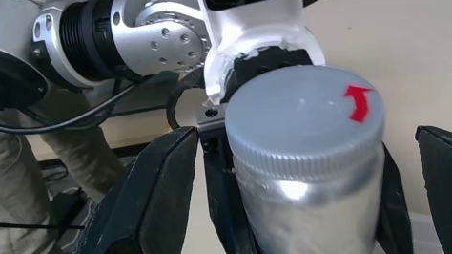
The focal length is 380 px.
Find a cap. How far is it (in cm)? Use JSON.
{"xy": [303, 122], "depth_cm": 11.2}
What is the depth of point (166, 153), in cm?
10.0
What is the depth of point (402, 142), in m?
0.34
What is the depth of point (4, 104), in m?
0.28
